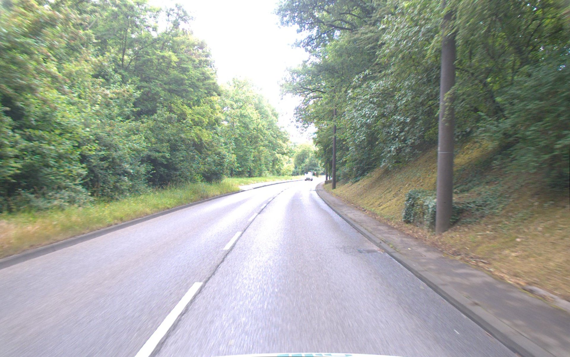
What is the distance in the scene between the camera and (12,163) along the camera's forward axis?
980 cm

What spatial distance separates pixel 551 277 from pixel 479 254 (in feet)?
6.59

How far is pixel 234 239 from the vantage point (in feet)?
37.4

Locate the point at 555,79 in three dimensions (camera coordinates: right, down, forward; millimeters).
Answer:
(4597, -1581, 8304)

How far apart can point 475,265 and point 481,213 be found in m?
3.39

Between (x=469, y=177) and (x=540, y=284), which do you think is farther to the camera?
(x=469, y=177)

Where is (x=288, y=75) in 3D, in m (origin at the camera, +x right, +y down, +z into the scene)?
(-0.09, -9.22, 46.22)

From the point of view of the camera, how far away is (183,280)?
6994 mm

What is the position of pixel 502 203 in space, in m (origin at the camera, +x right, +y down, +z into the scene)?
(4.57, 0.57, 10.29)

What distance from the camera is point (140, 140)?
20.1 meters

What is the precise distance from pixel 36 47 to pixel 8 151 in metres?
2.58

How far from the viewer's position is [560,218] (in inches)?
322

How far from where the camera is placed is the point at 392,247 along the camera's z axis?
990 centimetres

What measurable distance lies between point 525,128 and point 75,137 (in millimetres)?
10734

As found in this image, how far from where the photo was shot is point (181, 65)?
85.0 ft

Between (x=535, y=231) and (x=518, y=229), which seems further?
(x=518, y=229)

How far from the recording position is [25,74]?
9.08m

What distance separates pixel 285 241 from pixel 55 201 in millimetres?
6423

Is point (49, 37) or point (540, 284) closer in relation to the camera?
point (540, 284)

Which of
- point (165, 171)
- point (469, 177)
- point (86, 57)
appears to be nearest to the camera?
point (469, 177)

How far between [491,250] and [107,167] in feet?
38.6

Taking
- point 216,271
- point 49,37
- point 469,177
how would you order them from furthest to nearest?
point 469,177 → point 49,37 → point 216,271

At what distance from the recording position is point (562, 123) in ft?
30.7
